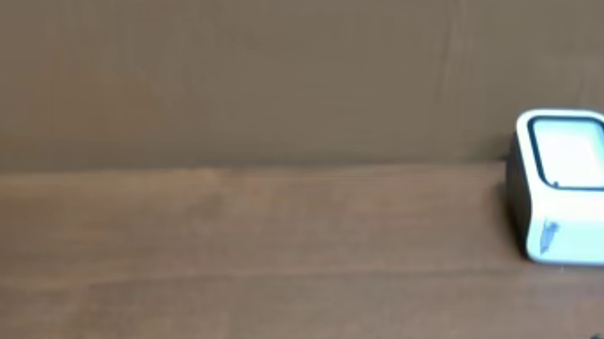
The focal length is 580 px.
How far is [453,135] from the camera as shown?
0.635m

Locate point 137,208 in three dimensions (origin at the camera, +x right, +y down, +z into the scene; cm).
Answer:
(-16.7, 4.0, 57.4)

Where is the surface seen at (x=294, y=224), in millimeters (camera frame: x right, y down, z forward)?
(-9, 53, 556)

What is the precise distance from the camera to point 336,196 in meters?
0.593

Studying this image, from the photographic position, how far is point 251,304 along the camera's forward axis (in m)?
0.472

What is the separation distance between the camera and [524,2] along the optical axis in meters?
0.557

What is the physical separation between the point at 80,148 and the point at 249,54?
0.730 feet

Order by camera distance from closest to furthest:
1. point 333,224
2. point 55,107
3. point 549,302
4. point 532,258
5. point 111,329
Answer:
1. point 111,329
2. point 549,302
3. point 532,258
4. point 333,224
5. point 55,107

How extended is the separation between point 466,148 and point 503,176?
1.96 inches

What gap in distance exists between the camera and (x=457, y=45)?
1.898ft

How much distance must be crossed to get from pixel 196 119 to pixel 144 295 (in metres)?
0.212

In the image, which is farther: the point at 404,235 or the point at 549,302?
the point at 404,235

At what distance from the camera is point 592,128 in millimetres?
537

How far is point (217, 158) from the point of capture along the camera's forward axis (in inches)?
25.32

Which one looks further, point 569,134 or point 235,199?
point 235,199

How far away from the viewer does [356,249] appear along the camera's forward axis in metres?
0.529

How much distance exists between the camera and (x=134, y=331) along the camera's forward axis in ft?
1.467

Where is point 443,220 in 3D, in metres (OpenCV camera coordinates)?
(0.134, 0.049, 0.563)

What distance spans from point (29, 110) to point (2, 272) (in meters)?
0.192

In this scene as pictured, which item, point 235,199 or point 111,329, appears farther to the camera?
point 235,199

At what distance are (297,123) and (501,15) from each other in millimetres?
226

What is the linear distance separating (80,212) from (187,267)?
14.3cm

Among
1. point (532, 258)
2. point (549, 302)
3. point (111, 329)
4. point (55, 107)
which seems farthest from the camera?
point (55, 107)
